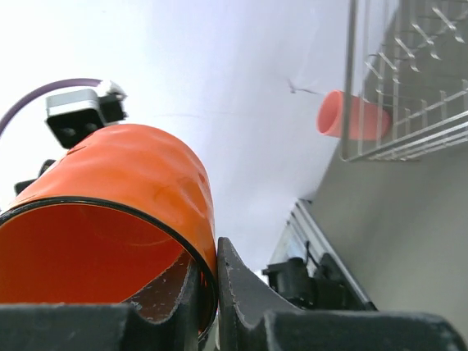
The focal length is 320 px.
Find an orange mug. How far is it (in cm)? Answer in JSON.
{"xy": [104, 233], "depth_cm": 16.9}
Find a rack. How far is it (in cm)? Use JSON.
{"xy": [423, 73], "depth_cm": 47.0}
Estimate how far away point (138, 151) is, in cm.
13.0
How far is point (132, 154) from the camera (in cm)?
12.7
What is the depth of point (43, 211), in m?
0.138
